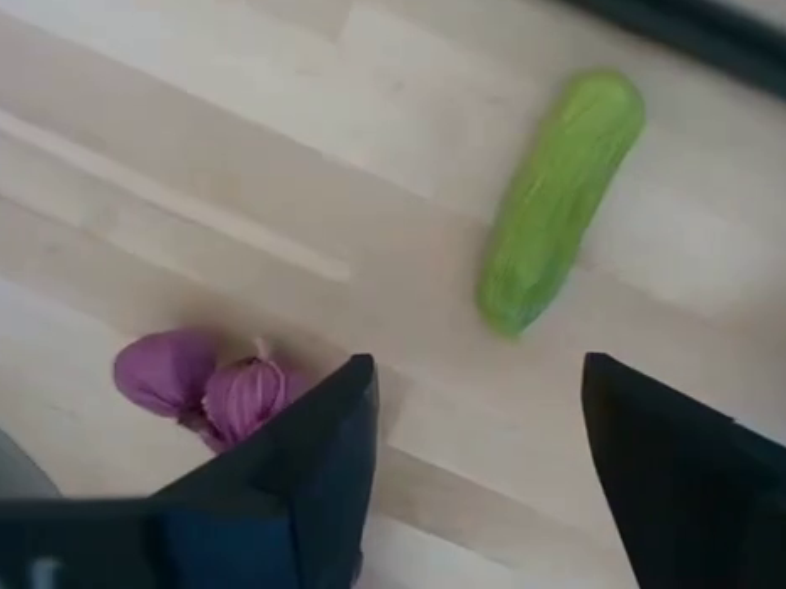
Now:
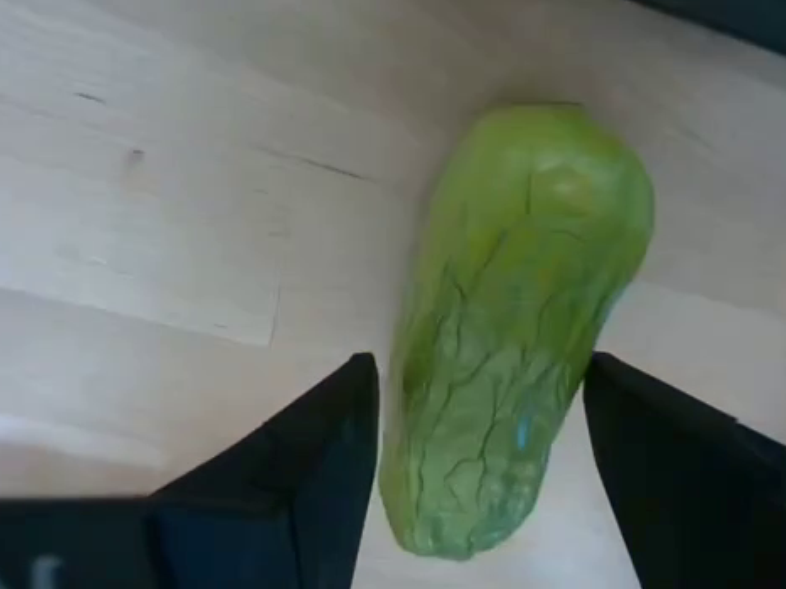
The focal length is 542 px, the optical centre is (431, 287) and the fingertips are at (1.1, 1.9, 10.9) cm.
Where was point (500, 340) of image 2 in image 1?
[562, 167]
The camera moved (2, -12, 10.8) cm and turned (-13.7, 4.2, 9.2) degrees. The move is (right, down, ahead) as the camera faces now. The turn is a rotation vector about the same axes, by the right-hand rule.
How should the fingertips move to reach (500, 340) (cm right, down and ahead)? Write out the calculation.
Match in image 1: (562, 167)
Lens distortion: small
With the camera's turn undone = (562, 167) rotated by (13.7, -4.2, -9.2) degrees = (497, 5)
Shift in y = 5 - 340 = -335 px
Pixels from centre = 5 - 287 = -282 px
Depth = (focal length * move down - pixels from centre * move ahead) / shift = (542 * (-12) - (-282) * 10.8) / (-335) = (-6504 - (-3045.6)) / (-335) = -3458.4 / (-335) = 10.3 cm
Right of the camera = (x - centre x) * depth / focal length = (500 - 431) * 10.3 / 542 = 1.3 cm
Down from the camera = (y - centre y) * depth / focal length = (340 - 287) * 10.3 / 542 = 1.0 cm
Offset = (right, down, depth) - fingertips = (1.3, 1.0, 10.3) - (1.1, 1.9, 10.9) = (0.2, -0.9, -0.6) cm
Between the fingers? maybe
